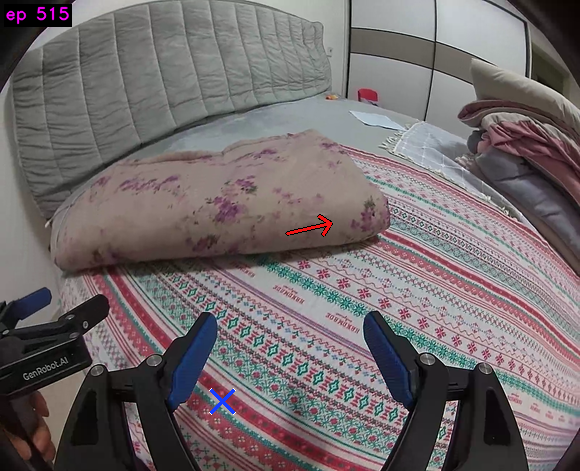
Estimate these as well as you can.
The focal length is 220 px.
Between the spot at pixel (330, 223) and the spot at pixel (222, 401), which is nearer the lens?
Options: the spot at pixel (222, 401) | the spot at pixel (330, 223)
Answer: the spot at pixel (222, 401)
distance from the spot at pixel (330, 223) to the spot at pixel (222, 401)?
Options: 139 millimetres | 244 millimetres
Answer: 244 millimetres
